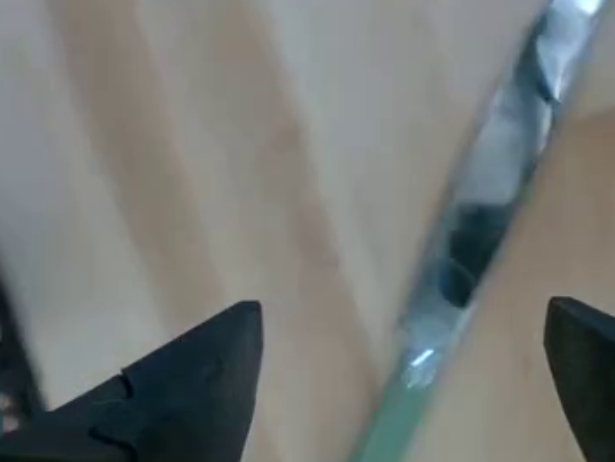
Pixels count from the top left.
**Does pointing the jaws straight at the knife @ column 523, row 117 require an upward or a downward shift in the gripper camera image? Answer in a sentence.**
I'd say up.

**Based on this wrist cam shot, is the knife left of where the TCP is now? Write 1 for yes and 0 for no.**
0

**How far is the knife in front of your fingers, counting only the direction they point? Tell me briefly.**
Still 0.056 metres.

